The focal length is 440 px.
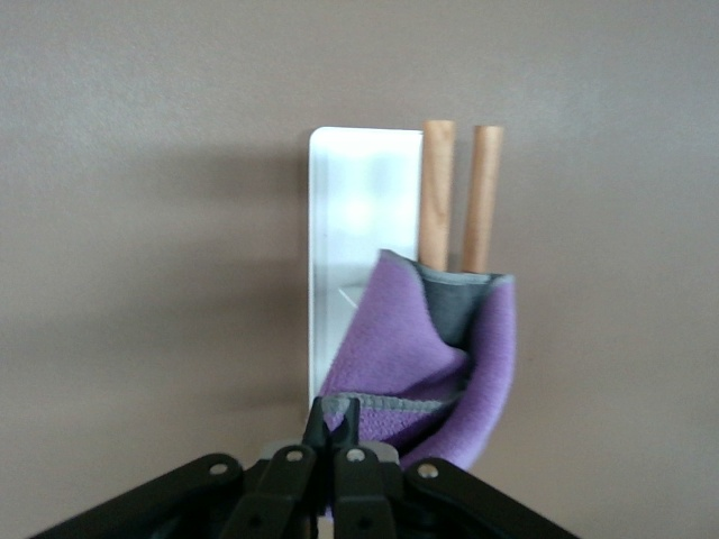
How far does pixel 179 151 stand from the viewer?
283 mm

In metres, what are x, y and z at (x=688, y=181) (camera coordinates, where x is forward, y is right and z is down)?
(0.422, 0.318, -0.091)

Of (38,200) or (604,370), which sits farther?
(604,370)

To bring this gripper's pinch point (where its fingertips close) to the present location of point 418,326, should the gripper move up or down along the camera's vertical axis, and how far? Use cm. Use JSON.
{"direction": "up", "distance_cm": 4.1}

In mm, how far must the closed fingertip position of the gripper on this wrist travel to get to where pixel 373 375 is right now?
28

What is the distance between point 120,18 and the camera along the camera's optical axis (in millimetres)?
255

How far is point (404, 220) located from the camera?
33.7cm

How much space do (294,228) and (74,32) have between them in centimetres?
17.3

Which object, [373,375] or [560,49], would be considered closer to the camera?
[373,375]

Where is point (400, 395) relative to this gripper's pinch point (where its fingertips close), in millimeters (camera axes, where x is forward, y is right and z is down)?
(4, 25, -15)

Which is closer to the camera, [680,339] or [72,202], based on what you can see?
[72,202]

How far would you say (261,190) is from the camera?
30.4 cm

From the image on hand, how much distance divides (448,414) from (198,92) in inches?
9.67

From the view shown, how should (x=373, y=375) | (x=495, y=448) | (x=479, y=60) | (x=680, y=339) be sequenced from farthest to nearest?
(x=680, y=339), (x=495, y=448), (x=479, y=60), (x=373, y=375)

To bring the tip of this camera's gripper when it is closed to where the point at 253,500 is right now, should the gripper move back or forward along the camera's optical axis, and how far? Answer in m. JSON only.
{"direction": "back", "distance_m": 0.072}

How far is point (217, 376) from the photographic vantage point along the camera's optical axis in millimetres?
331

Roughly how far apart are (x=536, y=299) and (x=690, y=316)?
0.21 metres

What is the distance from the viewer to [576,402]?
457mm

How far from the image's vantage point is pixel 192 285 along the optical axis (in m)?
0.31

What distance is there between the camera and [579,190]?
0.39m

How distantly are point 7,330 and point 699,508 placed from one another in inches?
31.29

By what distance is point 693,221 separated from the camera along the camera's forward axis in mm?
439

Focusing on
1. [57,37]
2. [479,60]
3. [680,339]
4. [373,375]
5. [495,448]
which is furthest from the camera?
[680,339]

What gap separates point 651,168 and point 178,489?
46.0 centimetres

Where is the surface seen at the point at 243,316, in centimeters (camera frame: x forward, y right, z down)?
(32.5, -9.0, 3.1)

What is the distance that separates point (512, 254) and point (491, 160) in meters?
0.20

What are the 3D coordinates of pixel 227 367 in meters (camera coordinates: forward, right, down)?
(0.331, -0.103, 0.071)
